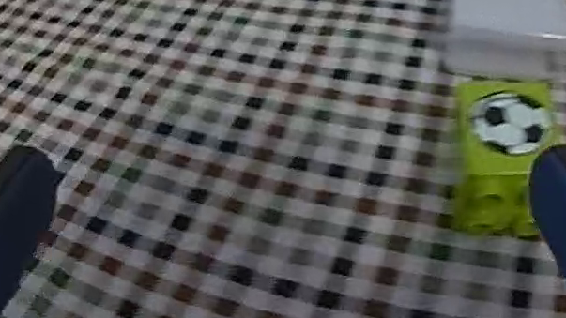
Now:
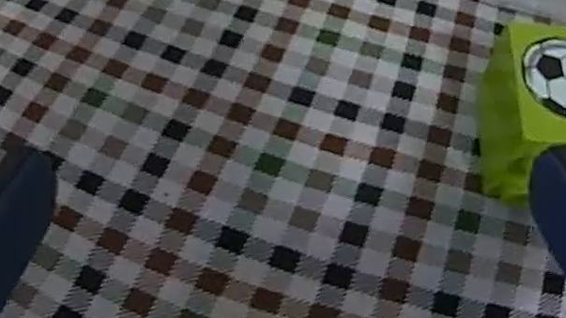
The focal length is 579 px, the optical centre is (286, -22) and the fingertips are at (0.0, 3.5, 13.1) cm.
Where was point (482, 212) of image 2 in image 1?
[454, 244]
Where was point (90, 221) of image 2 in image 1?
[129, 267]
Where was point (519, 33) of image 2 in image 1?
[470, 92]
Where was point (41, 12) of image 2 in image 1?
[87, 112]
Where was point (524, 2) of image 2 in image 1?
[492, 69]
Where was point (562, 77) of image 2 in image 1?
[505, 122]
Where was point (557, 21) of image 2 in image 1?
[520, 80]
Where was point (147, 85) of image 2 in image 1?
[175, 163]
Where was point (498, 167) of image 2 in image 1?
[461, 206]
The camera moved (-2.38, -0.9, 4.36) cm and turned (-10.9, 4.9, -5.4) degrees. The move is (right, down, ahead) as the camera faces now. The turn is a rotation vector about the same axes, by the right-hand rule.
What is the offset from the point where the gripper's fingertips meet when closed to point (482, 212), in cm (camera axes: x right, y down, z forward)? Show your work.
Same point in image 1: (454, 244)
Lens distortion: noticeable, but triangulation still works here
With the camera's turn undone = (454, 244) rotated by (10.9, -4.9, 5.4) degrees = (374, 127)
Disparity in x = 374 - 482 = -108 px
Pixels from centre = 374 - 286 = 88 px
Depth = (focal length × move right - pixels from centre × move ahead) / disparity = (579 × (-2.38) - 88 × 4.36) / (-108) = (-1378.02 - 383.68) / (-108) = -1761.7 / (-108) = 16.3 cm
Right of the camera ≈ 6.1 cm
Down from the camera ≈ 7.3 cm
From the fingertips = (right, down, depth) - fingertips = (6.1, 7.3, 16.3) - (0.0, 3.5, 13.1) = (6.1, 3.8, 3.2) cm
Between the fingers? no
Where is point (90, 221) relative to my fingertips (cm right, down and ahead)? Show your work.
Same point in image 1: (129, 267)
Lens distortion: too large to triangulate
Depth ≈ 14.9 cm
Right of the camera ≈ -5.6 cm
Down from the camera ≈ 7.0 cm
From the fingertips = (right, down, depth) - fingertips = (-5.6, 7.0, 14.9) - (0.0, 3.5, 13.1) = (-5.6, 3.5, 1.8) cm
Between the fingers? no
